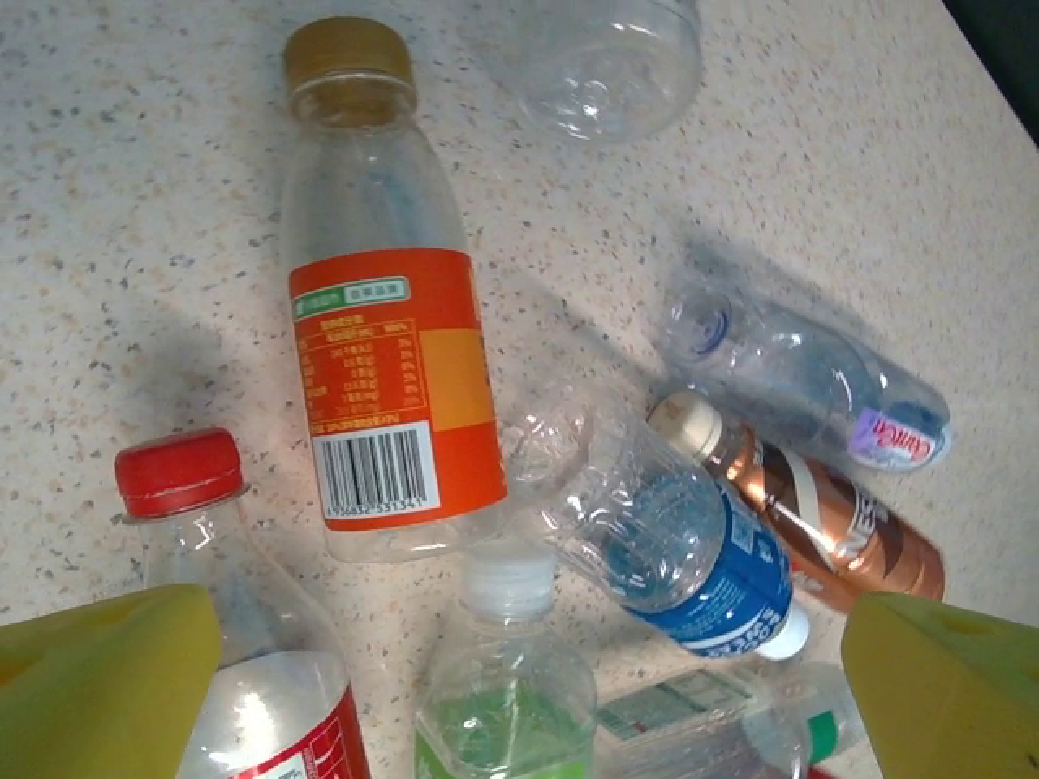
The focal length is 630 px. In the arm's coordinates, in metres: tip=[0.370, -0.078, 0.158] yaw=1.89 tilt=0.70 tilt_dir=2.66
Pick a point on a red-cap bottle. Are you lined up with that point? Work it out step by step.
Red-cap bottle: pixel (182, 476)
Going straight down, the gripper lands at: (357, 514)
Offset right in the picture ~ -0.041 m
Offset up in the picture ~ 0.012 m
Picture right, in the arm's axes = (cos(yaw), sin(yaw)) = (cos(1.89), sin(1.89)) = (-0.314, 0.949)
Picture up, in the arm's axes = (-sin(yaw), cos(yaw)) = (-0.949, -0.314)
Move = offset right * picture right + offset up * picture up = -0.041 * (-0.314, 0.949) + 0.012 * (-0.949, -0.314) = (0.001, -0.043) m
Goal = tip + move = (0.370, -0.078) + (0.001, -0.043) = (0.371, -0.121) m
Distance to move = sqrt(0.001**2 + (-0.043)**2) = 0.043 m
Lined up (within 0.02 m)? 0.043 >= 0.02, so no
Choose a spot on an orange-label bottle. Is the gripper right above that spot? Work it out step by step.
Orange-label bottle: pixel (390, 390)
Going straight down, the gripper lands at: (357, 514)
Offset right in the picture ~ 0.008 m
Offset up in the picture ~ 0.033 m
Picture right, in the arm's axes = (cos(yaw), sin(yaw)) = (cos(1.89), sin(1.89)) = (-0.314, 0.949)
Picture up, in the arm's axes = (-sin(yaw), cos(yaw)) = (-0.949, -0.314)
Move = offset right * picture right + offset up * picture up = 0.008 * (-0.314, 0.949) + 0.033 * (-0.949, -0.314) = (-0.034, -0.003) m
Goal = tip + move = (0.370, -0.078) + (-0.034, -0.003) = (0.336, -0.081) m
Distance to move = sqrt((-0.034)**2 + (-0.003)**2) = 0.034 m
Lined up (within 0.02 m)? 0.034 >= 0.02, so no
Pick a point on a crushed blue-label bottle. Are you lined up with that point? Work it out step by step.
Crushed blue-label bottle: pixel (698, 560)
Going straight down, the gripper lands at: (357, 514)
Offset right in the picture ~ 0.122 m
Offset up in the picture ~ -0.028 m
Picture right, in the arm's axes = (cos(yaw), sin(yaw)) = (cos(1.89), sin(1.89)) = (-0.314, 0.949)
Picture up, in the arm's axes = (-sin(yaw), cos(yaw)) = (-0.949, -0.314)
Move = offset right * picture right + offset up * picture up = 0.122 * (-0.314, 0.949) + (-0.028) * (-0.949, -0.314) = (-0.012, 0.125) m
Goal = tip + move = (0.370, -0.078) + (-0.012, 0.125) = (0.358, 0.047) m
Distance to move = sqrt((-0.012)**2 + 0.125**2) = 0.126 m
Lined up (within 0.02 m)? 0.126 >= 0.02, so no
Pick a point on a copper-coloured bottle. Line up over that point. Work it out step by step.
Copper-coloured bottle: pixel (820, 528)
Going straight down, the gripper lands at: (357, 514)
Offset right in the picture ~ 0.203 m
Offset up in the picture ~ -0.027 m
Picture right, in the arm's axes = (cos(yaw), sin(yaw)) = (cos(1.89), sin(1.89)) = (-0.314, 0.949)
Picture up, in the arm's axes = (-sin(yaw), cos(yaw)) = (-0.949, -0.314)
Move = offset right * picture right + offset up * picture up = 0.203 * (-0.314, 0.949) + (-0.027) * (-0.949, -0.314) = (-0.038, 0.201) m
Goal = tip + move = (0.370, -0.078) + (-0.038, 0.201) = (0.332, 0.123) m
Distance to move = sqrt((-0.038)**2 + 0.201**2) = 0.205 m
Lined up before the move (within 0.02 m)? 0.205 >= 0.02, so no
